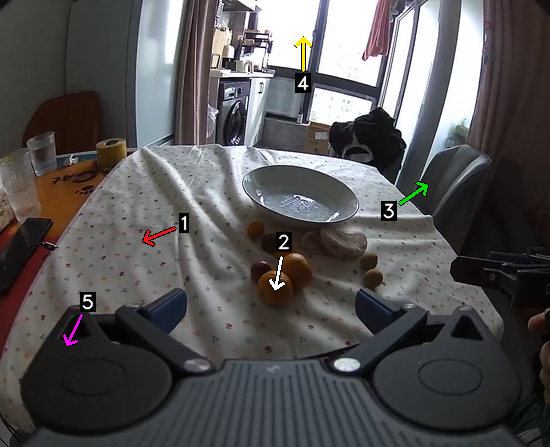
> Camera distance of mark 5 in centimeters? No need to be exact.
5 cm, roughly.
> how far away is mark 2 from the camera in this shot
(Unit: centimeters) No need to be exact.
It's about 26 cm away.
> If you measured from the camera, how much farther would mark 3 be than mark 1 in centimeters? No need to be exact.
Roughly 91 cm.
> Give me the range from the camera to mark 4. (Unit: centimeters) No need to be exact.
It's about 230 cm away.
